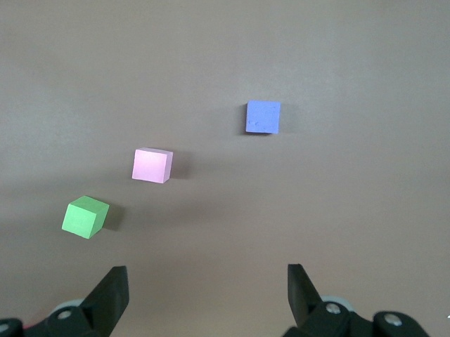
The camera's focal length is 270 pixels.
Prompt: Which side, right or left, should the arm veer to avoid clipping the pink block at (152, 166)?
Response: Right

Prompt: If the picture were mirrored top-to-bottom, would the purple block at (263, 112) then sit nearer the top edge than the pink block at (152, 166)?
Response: No

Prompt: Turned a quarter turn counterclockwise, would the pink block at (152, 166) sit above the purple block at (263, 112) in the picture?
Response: No

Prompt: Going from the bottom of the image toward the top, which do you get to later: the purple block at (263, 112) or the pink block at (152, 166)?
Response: The purple block

